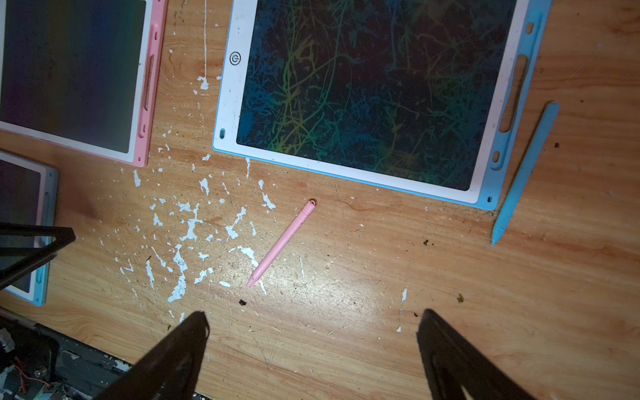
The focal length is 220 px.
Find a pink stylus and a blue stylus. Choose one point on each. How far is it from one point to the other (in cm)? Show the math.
Pink stylus: at (310, 206), depth ~ 22.8 cm
Blue stylus: at (552, 109), depth ~ 18.4 cm
Difference across the image ~ 21.4 cm
Depth difference = 22.8 - 18.4 = 4.4 cm
Total distance = sqrt(difference across the image**2 + depth difference**2) = sqrt(21.4**2 + 4.4**2) = 21.8 cm
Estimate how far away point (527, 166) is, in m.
0.191
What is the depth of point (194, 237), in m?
0.265
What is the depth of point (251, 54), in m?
0.237
